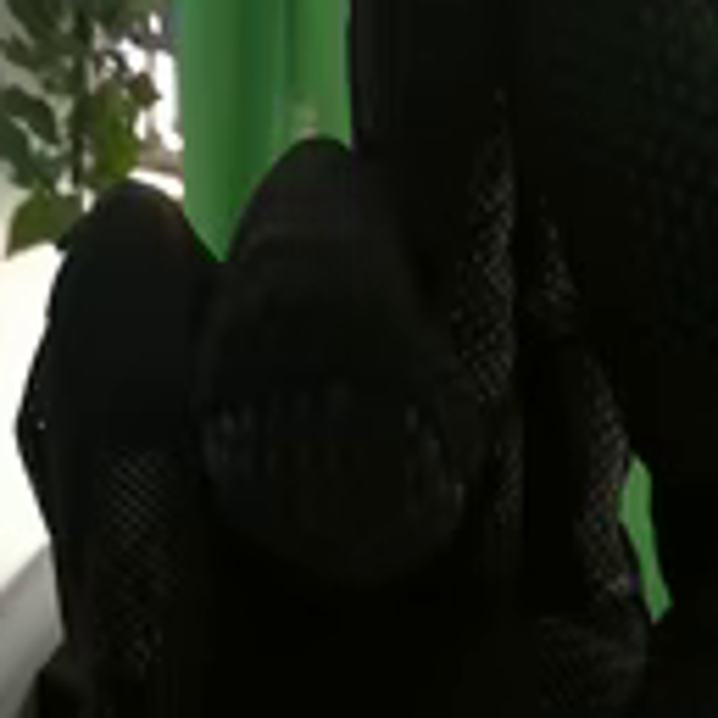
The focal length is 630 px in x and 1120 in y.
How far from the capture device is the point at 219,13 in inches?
50.56

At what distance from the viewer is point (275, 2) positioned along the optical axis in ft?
4.45

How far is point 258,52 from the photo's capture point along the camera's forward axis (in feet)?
4.44

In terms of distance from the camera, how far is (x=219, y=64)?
1.30 metres

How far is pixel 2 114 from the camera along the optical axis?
2.81m

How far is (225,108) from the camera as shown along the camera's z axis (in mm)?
1327

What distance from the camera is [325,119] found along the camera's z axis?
1.38 meters

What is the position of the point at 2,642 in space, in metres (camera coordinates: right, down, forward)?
(-1.756, 0.782, 3.187)

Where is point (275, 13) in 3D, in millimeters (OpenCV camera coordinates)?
(-185, -430, 1360)

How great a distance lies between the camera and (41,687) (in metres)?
3.44

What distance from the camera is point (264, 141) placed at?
1401mm
